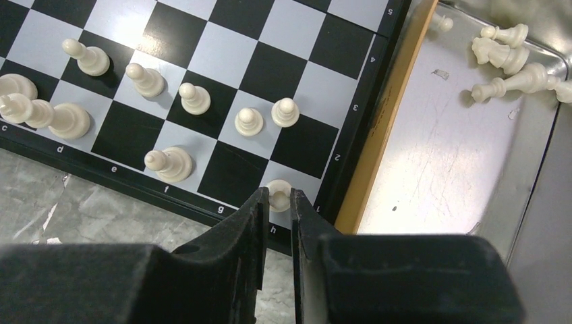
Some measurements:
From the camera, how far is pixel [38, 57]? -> 164 mm
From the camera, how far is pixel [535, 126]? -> 194 mm
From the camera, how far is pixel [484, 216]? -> 187 mm
